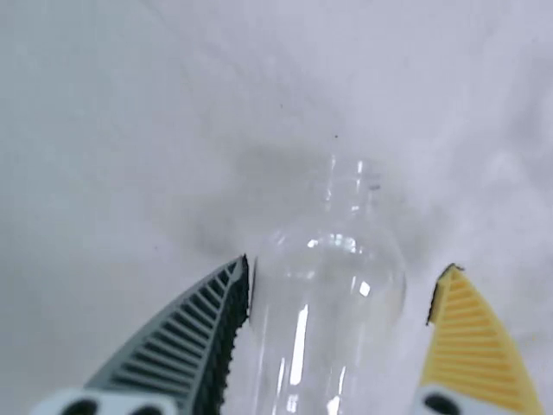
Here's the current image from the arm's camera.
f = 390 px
Input: What's the depth to the surface at (346, 23) (millimetres)? No need to be exact. Leave out the unit.
Output: 122
Input: For this image, is the surface at (311, 19) less than 200 mm away from the camera?
Output: yes
Input: I need to know which is nearer the camera, the surface at (448, 315) or the surface at (264, 265).
Output: surface at (448, 315)
Input: Give me the range from the camera to the surface at (75, 231). I need it in millimetres. No need to be exact. Leave out the unit.
Output: 131
Input: If I drew a straight line from the surface at (311, 19) to the surface at (75, 231), how long would it be (millimetres)? No need to be exact. Leave out the unit.
Output: 103
Input: Estimate depth: the surface at (147, 82). I need it in millimetres. No need to be exact. Leave out the unit.
Output: 125
Input: What distance is the surface at (274, 161) from the camera at (millimetres)? No need to be exact. Leave out the unit.
Output: 129
